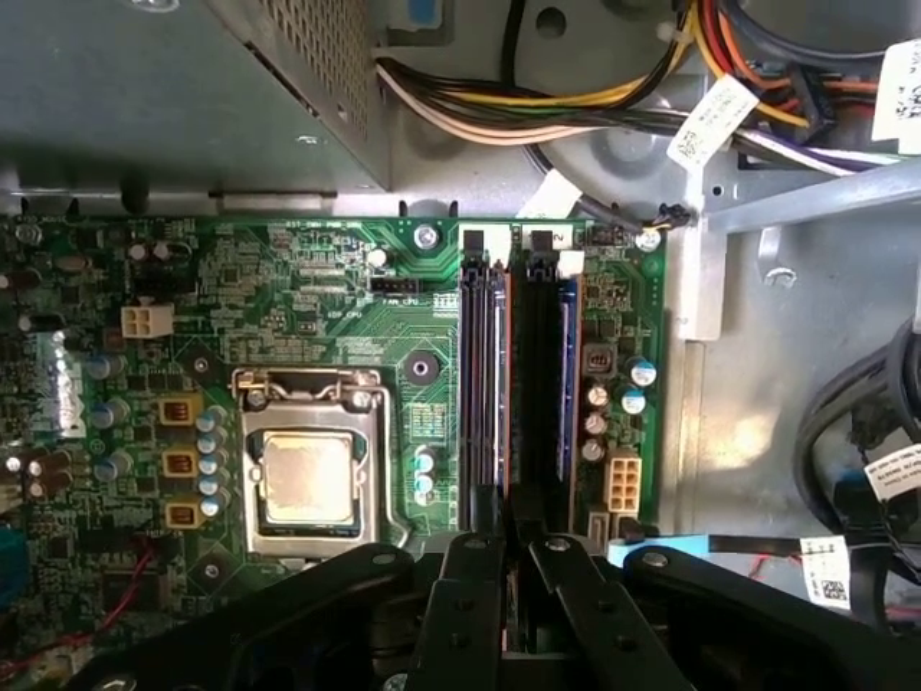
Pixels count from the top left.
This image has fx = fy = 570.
To fit around the processor socket located at [308, 471], the fingers should spread 3.1 cm.
By my estimate, the processor socket located at [308, 471] is 19.2 cm from the camera.
The estimated depth of the motherboard located at [245, 399] from the camera is 19.1 cm.
